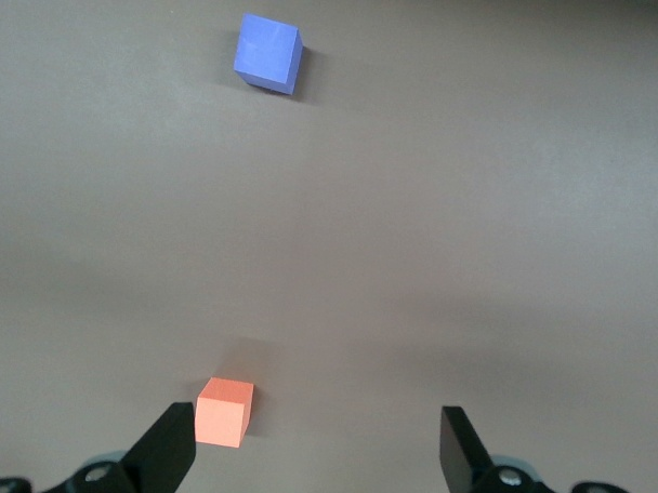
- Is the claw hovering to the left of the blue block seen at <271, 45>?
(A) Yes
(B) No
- B
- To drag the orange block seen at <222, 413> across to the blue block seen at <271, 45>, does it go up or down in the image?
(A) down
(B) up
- B
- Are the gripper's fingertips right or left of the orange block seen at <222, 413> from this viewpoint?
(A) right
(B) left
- A
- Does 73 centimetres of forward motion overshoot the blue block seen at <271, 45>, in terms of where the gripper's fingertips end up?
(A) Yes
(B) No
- A
